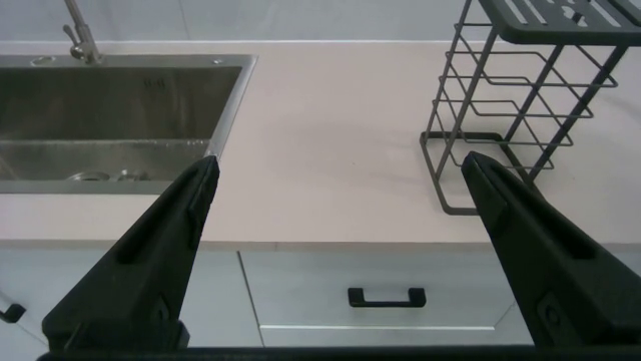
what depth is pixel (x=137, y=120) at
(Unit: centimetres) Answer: 72.9 cm.
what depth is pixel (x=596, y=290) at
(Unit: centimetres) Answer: 7.0 cm.
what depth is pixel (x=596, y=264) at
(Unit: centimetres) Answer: 7.6 cm.
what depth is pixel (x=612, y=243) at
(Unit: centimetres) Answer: 35.3 cm.
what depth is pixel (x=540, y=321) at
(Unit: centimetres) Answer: 8.5 cm.
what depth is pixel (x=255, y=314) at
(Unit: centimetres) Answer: 49.4 cm.
